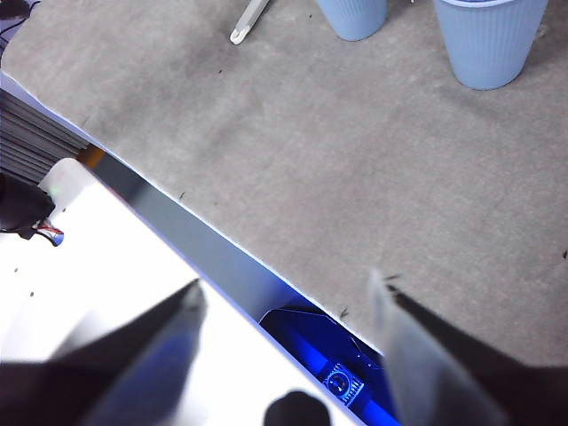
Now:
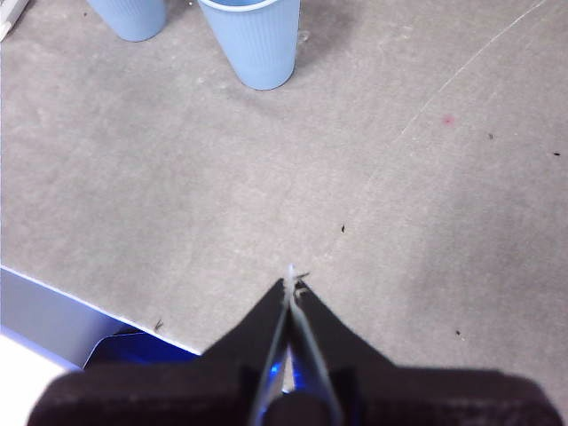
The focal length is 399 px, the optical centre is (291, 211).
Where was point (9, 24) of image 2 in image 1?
[248, 27]
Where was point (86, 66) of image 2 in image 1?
[306, 64]
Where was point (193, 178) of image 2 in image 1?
[393, 177]
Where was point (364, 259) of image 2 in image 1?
out of view
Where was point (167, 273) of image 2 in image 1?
[357, 266]
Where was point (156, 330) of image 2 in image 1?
[341, 318]
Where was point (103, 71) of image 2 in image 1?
[321, 69]
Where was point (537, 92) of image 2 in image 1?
out of view
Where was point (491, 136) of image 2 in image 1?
out of view
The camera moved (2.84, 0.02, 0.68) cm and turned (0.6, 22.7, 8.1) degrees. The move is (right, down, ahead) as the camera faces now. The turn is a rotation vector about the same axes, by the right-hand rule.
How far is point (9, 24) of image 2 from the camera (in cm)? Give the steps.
Match in image 1: (248, 27)
Lens distortion: small
With the camera's turn undone = (248, 27) rotated by (-0.6, -22.7, -8.1) degrees = (41, 26)
Parallax in x = 41 − 9 = 32 px
Pixels from centre = 41 − 291 = -250 px
Depth = (focal length × move right − pixels from centre × move ahead) ÷ parallax = (399 × 2.84 − (-250) × 0.68) ÷ 32 = (1133.16 − (-170)) ÷ 32 = 1303.16 ÷ 32 = 40.7 cm
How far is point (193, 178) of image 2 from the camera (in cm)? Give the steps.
Match in image 1: (393, 177)
Lens distortion: small
With the camera's turn undone = (393, 177) rotated by (-0.6, -22.7, -8.1) degrees = (227, 179)
Parallax in x = 227 − 193 = 34 px
Pixels from centre = 227 − 291 = -64 px
Depth = (focal length × move right − pixels from centre × move ahead) ÷ parallax = (399 × 2.84 − (-64) × 0.68) ÷ 34 = (1133.16 − (-43.52)) ÷ 34 = 1176.68 ÷ 34 = 34.6 cm
